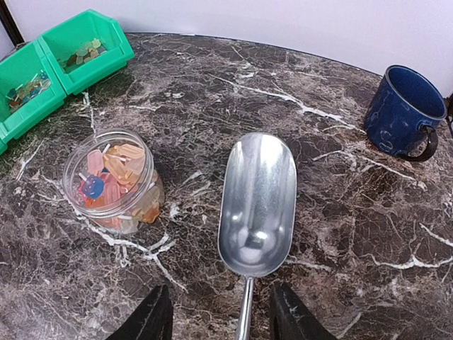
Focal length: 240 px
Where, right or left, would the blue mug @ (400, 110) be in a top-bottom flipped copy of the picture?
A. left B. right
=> B
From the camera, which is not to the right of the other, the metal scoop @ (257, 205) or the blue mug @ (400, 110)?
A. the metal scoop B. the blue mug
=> A
